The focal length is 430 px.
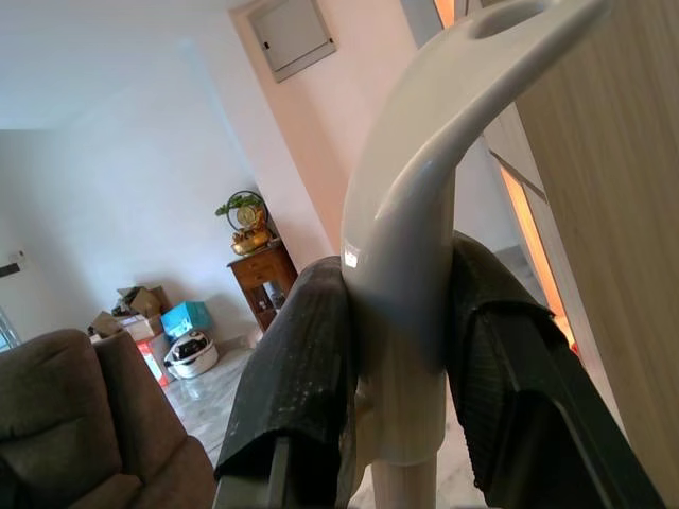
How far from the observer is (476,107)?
6.0cm

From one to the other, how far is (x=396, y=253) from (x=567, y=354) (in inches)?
1.13

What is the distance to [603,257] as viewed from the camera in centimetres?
77.7

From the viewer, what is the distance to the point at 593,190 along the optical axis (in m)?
0.747

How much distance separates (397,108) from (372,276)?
29mm

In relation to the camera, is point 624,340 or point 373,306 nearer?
point 373,306

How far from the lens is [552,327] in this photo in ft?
0.210

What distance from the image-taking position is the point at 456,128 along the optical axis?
0.199 feet

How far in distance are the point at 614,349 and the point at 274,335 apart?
37.26 inches

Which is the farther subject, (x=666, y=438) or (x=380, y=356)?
(x=666, y=438)

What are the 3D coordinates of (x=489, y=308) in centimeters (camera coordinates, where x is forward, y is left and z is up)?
(6.6, -2.3, -0.9)

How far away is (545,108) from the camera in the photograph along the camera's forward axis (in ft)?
2.386

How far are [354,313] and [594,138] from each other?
31.34 inches

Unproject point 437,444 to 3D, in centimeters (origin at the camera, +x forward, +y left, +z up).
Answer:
(10.3, -2.4, -4.7)

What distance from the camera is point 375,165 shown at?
0.237 ft

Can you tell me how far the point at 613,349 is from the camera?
821mm
